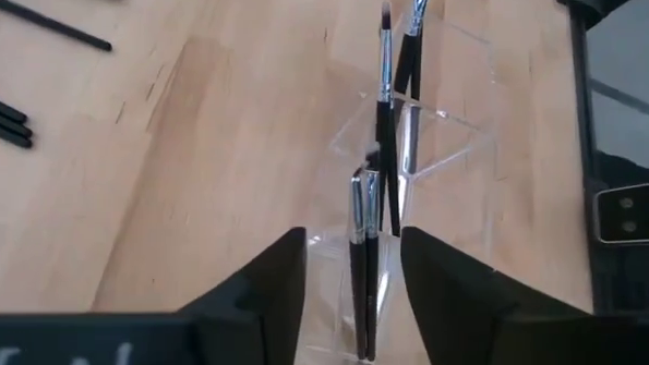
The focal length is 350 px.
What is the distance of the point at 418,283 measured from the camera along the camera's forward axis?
9.1cm

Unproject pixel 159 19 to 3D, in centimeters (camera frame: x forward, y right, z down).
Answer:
(22.1, -10.4, -10.3)

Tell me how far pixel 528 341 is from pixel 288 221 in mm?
170

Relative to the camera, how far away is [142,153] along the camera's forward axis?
0.647 ft

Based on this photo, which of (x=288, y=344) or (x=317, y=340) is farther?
(x=317, y=340)

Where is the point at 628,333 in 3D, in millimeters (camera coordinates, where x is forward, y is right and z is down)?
(36, 31, 15)

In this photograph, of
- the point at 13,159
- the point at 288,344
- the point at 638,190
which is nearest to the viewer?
the point at 288,344

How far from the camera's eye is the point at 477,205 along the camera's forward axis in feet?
0.849

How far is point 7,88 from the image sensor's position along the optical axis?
18.5 centimetres

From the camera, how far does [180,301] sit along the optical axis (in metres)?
0.184

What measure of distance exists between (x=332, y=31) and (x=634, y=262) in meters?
0.275

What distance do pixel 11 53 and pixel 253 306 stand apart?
22.3cm

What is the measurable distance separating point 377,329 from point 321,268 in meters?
0.051

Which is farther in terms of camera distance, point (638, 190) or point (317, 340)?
point (638, 190)

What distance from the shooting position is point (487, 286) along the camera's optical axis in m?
0.067

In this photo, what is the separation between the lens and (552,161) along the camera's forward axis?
0.970 feet

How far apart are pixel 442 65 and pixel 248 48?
6.10 inches

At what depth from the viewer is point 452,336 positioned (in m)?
0.073

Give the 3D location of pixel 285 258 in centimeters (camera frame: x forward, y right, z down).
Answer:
(8.2, -0.9, 1.8)

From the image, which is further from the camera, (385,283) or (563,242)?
(563,242)

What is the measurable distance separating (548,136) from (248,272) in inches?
12.37

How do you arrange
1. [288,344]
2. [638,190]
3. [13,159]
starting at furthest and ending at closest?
1. [638,190]
2. [13,159]
3. [288,344]

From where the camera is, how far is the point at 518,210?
270 millimetres
